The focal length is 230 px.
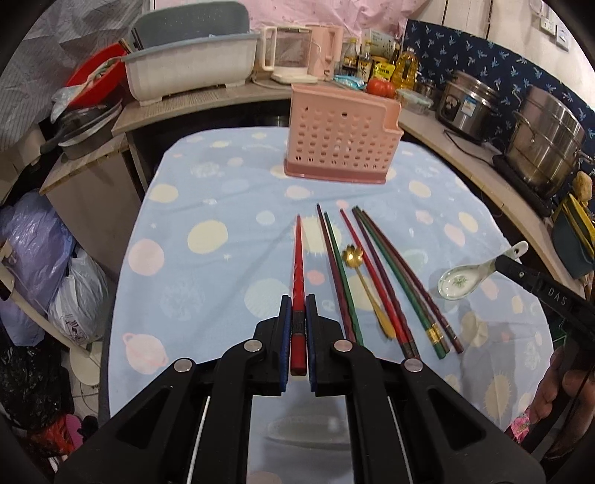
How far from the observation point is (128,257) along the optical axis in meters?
0.214

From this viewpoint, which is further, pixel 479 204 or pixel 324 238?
pixel 479 204

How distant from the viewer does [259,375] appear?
6.4 centimetres

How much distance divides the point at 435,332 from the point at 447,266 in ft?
0.370

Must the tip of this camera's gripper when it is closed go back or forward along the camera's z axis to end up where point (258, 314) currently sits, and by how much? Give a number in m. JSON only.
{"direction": "forward", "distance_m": 0.081}

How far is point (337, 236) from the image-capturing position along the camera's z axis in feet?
0.955

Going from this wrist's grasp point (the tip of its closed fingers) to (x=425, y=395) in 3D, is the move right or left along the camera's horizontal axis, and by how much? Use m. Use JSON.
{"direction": "right", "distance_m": 0.036}

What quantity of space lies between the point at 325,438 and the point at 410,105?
981 mm

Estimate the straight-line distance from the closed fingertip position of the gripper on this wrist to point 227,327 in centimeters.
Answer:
10.6

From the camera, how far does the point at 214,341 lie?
0.615 ft

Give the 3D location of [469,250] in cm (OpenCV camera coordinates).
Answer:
(28.4, 1.3, 30.3)

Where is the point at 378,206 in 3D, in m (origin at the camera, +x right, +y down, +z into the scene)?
(0.124, -0.055, 0.339)

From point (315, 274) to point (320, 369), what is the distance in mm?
183

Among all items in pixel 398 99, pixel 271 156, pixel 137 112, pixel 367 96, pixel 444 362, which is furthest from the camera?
pixel 398 99

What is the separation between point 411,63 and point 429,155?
1.921 feet

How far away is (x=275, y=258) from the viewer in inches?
10.14

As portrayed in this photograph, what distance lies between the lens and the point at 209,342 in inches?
7.35

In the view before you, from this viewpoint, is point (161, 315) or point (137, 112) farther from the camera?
point (137, 112)

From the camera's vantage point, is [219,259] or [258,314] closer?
[258,314]

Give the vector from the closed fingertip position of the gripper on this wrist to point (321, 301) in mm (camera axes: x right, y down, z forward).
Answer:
(25, 26, 98)

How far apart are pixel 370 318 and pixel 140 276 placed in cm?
25.5

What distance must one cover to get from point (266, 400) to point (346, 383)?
13.9 cm

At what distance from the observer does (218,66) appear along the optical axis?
1.553 ft

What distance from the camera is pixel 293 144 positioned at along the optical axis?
1.077 ft

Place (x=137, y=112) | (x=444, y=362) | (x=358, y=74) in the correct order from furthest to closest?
(x=358, y=74) → (x=137, y=112) → (x=444, y=362)

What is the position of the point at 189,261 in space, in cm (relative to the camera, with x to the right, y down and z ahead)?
(-12.4, 2.2, 23.9)

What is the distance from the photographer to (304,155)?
1.117ft
